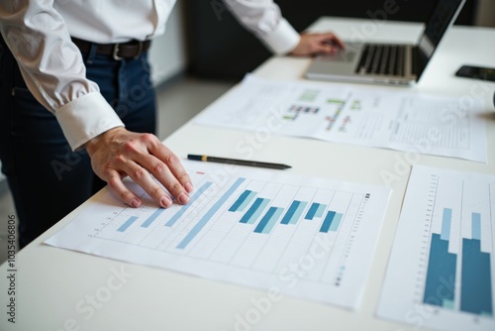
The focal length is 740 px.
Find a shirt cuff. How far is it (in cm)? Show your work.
Location: (86, 119)
Endpoints: (61, 128), (113, 109)
Size in pixels = sqrt((113 - 61)^2 + (128 - 109)^2) = 55 px
True size ≈ 6.9 cm
Depth = focal length * true size / size in pixels = 740 * 6.9 / 55 = 92.8 cm
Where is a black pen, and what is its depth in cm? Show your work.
Location: (237, 162)
Endpoints: (187, 157), (291, 166)
Size in pixels = sqrt((291 - 187)^2 + (166 - 157)^2) = 104 px
True size ≈ 13.2 cm
Depth = focal length * true size / size in pixels = 740 * 13.2 / 104 = 93.9 cm
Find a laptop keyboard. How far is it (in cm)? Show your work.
Location: (382, 59)
Endpoints: (359, 61), (404, 56)
Size in pixels = sqrt((404 - 359)^2 + (61 - 56)^2) = 45 px
True size ≈ 7.8 cm
Depth = focal length * true size / size in pixels = 740 * 7.8 / 45 = 128.3 cm
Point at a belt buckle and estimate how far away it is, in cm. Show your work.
Location: (118, 49)
Endpoints: (112, 54), (143, 48)
Size in pixels = sqrt((143 - 112)^2 + (54 - 48)^2) = 32 px
True size ≈ 4.6 cm
Depth = focal length * true size / size in pixels = 740 * 4.6 / 32 = 106.4 cm
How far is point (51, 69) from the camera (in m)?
0.93
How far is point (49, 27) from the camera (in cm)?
93.7
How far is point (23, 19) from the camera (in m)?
0.92
